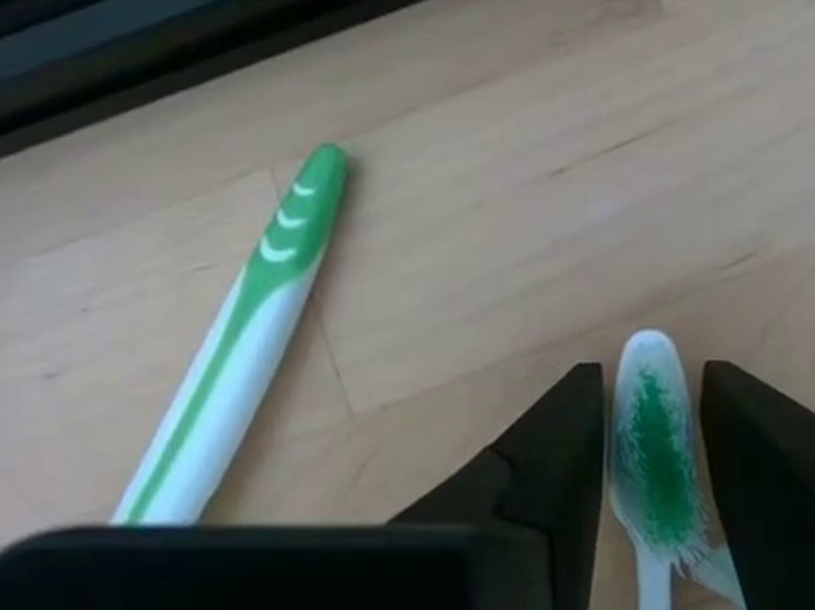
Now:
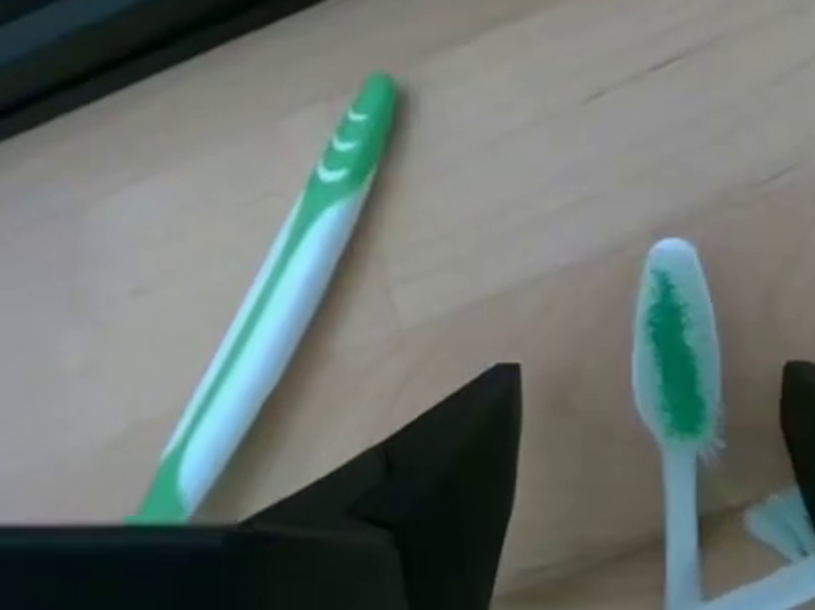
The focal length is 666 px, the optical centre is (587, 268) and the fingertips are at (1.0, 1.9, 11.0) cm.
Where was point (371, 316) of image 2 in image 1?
[317, 402]
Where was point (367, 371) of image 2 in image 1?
[313, 463]
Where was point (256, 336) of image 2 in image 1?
[202, 423]
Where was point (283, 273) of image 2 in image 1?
[227, 358]
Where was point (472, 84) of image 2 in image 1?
[427, 156]
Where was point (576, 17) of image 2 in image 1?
[537, 88]
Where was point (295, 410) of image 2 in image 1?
[238, 505]
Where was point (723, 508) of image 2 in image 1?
[693, 602]
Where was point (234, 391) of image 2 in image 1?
[181, 480]
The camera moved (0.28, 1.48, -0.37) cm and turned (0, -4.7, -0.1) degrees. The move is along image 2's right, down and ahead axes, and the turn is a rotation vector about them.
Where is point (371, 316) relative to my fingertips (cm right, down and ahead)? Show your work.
Same point in image 1: (317, 402)
Lens distortion: small
Without the rotation = (317, 402) rotated by (0, 4.7, 0.1) degrees = (378, 398)
Parallax in y = 398 - 316 = 82 px
Pixels from centre = 398 - 268 = 130 px
Depth = (focal length * move down - pixels from centre * move ahead) / parallax = (666 * 1.48 - 130 * (-0.37)) / 82 = (985.68 - (-48.1)) / 82 = 1033.78 / 82 = 12.6 cm
Right of the camera = (x - centre x) * depth / focal length = (371 - 587) * 12.6 / 666 = -4.1 cm
Down from the camera = (y - centre y) * depth / focal length = (316 - 268) * 12.6 / 666 = 0.9 cm
From the fingertips = (right, down, depth) - fingertips = (-4.1, 0.9, 12.6) - (1.0, 1.9, 11.0) = (-5.1, -1.0, 1.6) cm
Is that point where the fingertips would close? no
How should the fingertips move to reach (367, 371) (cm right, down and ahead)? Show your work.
Same point in image 1: (313, 463)
Lens distortion: small
Without the rotation = (313, 463) rotated by (0, 4.7, 0.1) degrees = (375, 457)
Parallax in y = 457 - 371 = 86 px
Pixels from centre = 457 - 268 = 189 px
Depth = (focal length * move down - pixels from centre * move ahead) / parallax = (666 * 1.48 - 189 * (-0.37)) / 86 = (985.68 - (-69.93)) / 86 = 1055.61 / 86 = 12.3 cm
Right of the camera = (x - centre x) * depth / focal length = (367 - 587) * 12.3 / 666 = -4.1 cm
Down from the camera = (y - centre y) * depth / focal length = (371 - 268) * 12.3 / 666 = 1.9 cm
From the fingertips = (right, down, depth) - fingertips = (-4.1, 1.9, 12.3) - (1.0, 1.9, 11.0) = (-5.1, 0.0, 1.3) cm
Is that point where the fingertips would close? no
